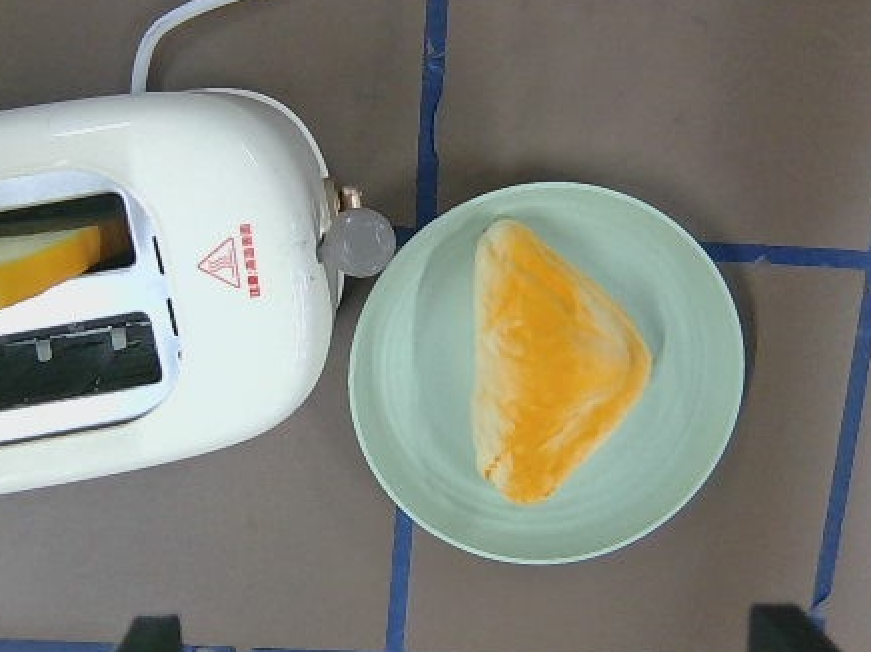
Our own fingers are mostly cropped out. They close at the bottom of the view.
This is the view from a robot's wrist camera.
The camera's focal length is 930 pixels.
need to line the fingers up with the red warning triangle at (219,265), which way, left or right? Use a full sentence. Horizontally, the red warning triangle at (219,265) is offset from the gripper to the left.
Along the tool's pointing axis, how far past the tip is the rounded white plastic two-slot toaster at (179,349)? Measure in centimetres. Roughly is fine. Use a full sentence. Along the tool axis, the rounded white plastic two-slot toaster at (179,349) sits beyond the tool tip by 16 cm.
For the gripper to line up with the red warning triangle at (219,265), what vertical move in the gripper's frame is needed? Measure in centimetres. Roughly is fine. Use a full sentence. The up/down move of the end effector in its own frame that lines it up with the red warning triangle at (219,265) is 5 cm up.
